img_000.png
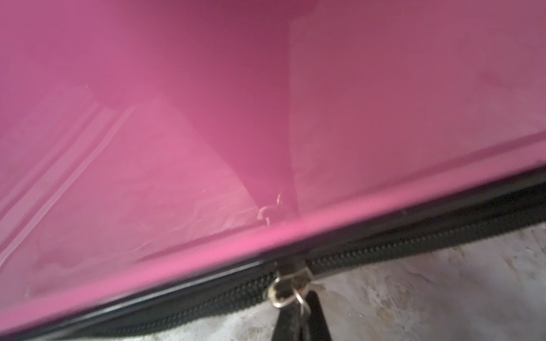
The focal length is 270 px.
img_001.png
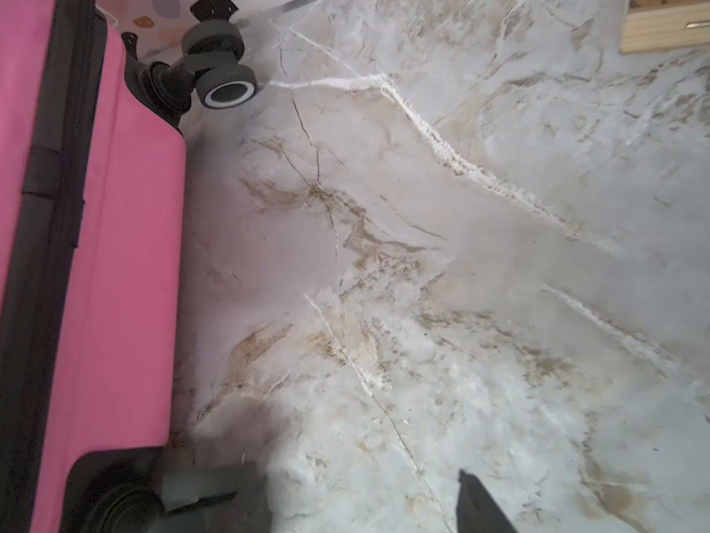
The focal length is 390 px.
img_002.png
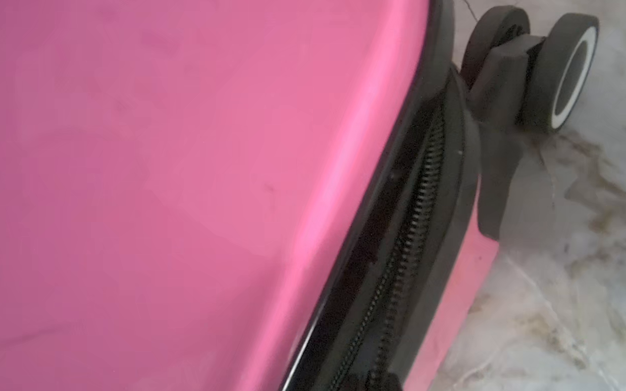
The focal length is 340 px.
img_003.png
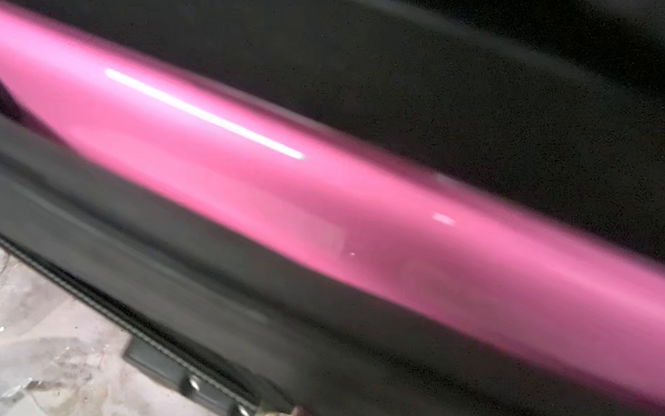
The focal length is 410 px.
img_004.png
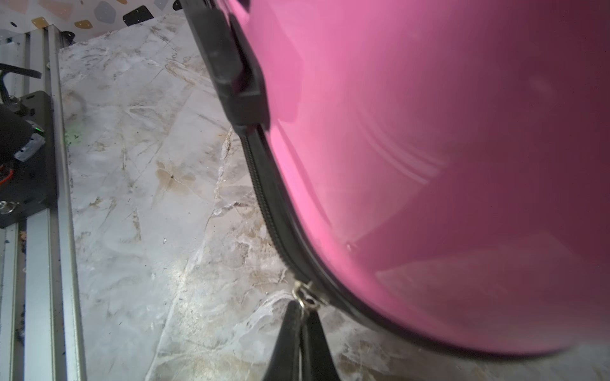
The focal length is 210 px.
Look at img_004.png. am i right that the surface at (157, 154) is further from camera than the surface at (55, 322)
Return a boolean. true
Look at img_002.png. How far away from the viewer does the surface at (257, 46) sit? About 63 mm from the camera.
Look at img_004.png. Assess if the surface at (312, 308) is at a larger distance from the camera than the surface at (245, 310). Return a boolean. false
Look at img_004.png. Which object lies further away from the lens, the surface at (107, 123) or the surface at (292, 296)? I'd go with the surface at (107, 123).
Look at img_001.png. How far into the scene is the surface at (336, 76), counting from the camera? Maybe 341 mm.
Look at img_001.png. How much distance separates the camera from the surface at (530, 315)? 214 mm or so.
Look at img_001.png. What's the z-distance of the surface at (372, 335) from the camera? The camera is 251 mm from the surface at (372, 335).
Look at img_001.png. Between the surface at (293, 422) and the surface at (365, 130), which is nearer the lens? the surface at (293, 422)
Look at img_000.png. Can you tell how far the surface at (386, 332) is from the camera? I'd estimate 167 mm.
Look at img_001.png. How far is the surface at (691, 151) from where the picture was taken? About 205 mm from the camera.
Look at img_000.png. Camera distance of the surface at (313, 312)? 84 mm from the camera.
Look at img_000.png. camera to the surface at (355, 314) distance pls Roughly 174 mm.
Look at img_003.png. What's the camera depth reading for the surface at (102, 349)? About 180 mm from the camera.
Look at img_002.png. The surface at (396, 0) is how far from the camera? I'd say 61 mm.
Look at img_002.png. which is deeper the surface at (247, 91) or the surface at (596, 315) The surface at (596, 315), by depth.
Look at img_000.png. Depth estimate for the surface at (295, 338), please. Its depth is about 75 mm.
